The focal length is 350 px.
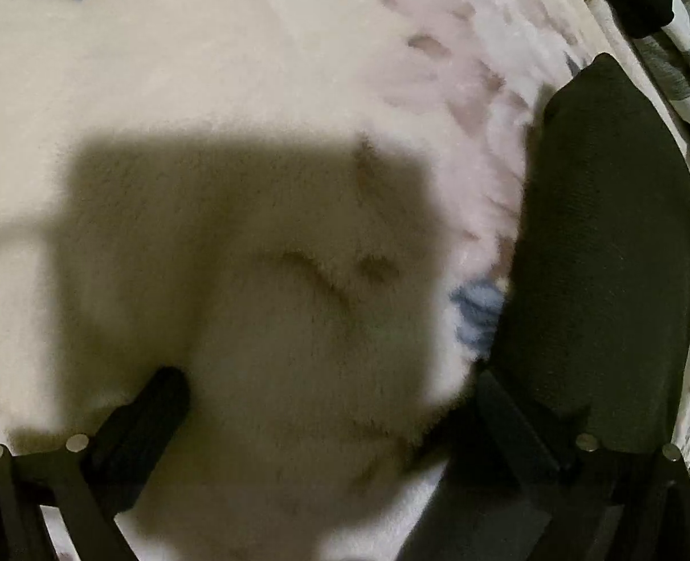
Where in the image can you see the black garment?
[603, 266]

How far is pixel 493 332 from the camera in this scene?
0.375ft

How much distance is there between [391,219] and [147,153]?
0.228ft

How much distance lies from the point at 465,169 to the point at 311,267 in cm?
6.0

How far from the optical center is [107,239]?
0.07 meters

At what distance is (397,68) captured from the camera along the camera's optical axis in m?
0.10

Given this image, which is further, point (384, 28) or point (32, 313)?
point (384, 28)

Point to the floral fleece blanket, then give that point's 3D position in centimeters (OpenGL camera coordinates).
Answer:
(244,66), at (-2.7, 5.9, -8.0)

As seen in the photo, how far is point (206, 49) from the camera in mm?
76

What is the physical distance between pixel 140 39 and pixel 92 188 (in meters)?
0.05

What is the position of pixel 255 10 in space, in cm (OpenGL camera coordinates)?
(-2.6, 8.1, -7.9)

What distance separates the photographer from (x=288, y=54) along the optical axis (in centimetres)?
8.4

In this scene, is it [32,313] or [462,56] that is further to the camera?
[462,56]

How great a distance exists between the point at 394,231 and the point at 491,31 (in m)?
0.11

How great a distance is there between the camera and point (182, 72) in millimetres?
75

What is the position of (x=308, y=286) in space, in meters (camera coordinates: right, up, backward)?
(-0.010, -0.002, -0.092)

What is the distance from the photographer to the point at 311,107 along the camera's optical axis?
0.291 feet

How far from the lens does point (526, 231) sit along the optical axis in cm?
11.5

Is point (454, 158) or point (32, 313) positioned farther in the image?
point (454, 158)
